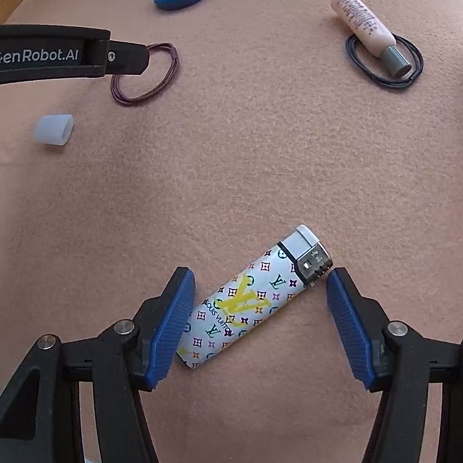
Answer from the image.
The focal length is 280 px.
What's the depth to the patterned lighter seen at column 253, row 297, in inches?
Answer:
4.4 in, roughly.
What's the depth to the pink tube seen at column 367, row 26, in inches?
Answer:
5.5 in, roughly.
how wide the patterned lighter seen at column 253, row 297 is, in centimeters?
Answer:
Best guess: 2.3 cm.
